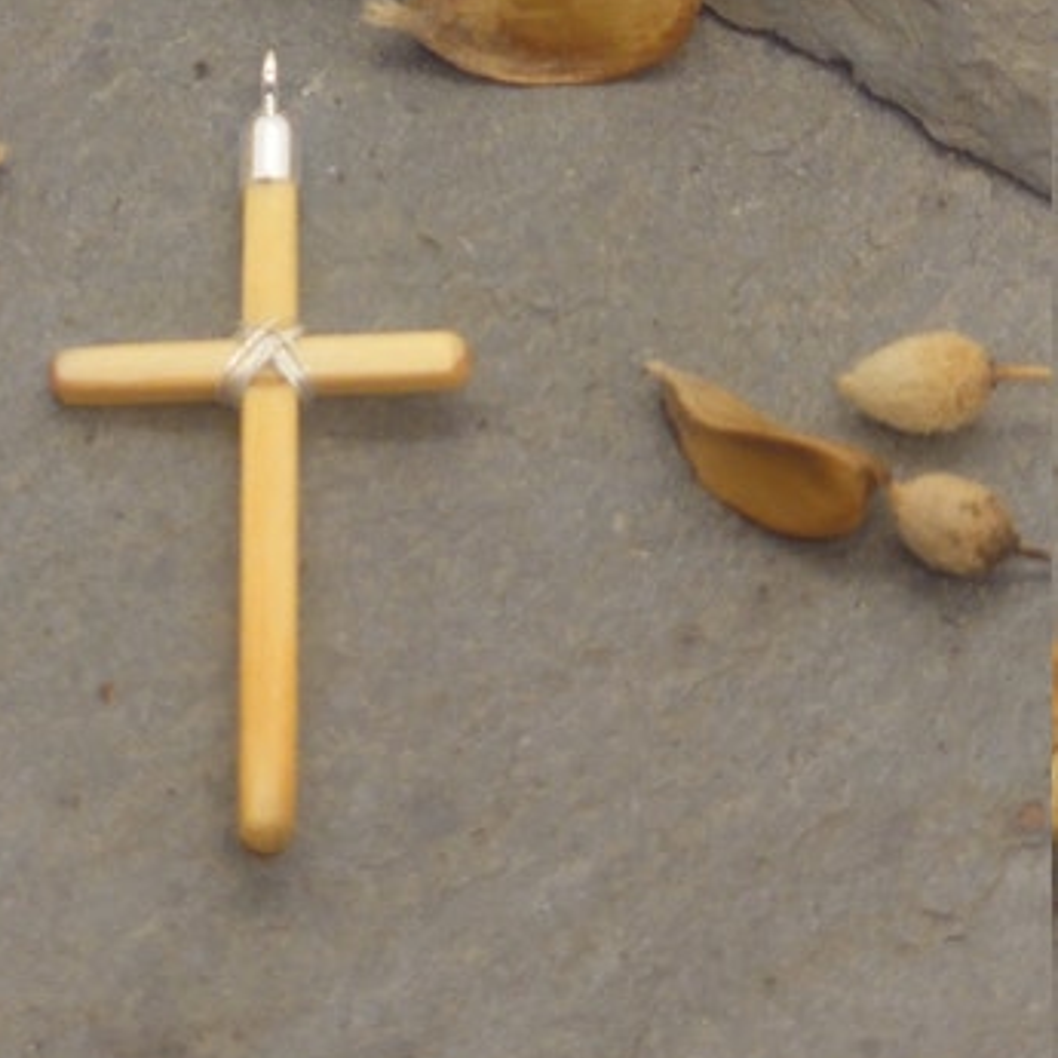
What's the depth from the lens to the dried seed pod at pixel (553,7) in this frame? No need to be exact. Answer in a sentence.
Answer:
From the viewpoint of this photo, the dried seed pod at pixel (553,7) is 12 inches away.
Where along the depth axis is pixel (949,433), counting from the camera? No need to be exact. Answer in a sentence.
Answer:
Seen from the camera, pixel (949,433) lies at a depth of 12 inches.
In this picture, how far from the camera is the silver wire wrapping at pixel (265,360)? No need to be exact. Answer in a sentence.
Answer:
The camera sees the silver wire wrapping at pixel (265,360) at a depth of 11 inches.
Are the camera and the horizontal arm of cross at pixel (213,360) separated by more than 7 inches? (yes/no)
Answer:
yes
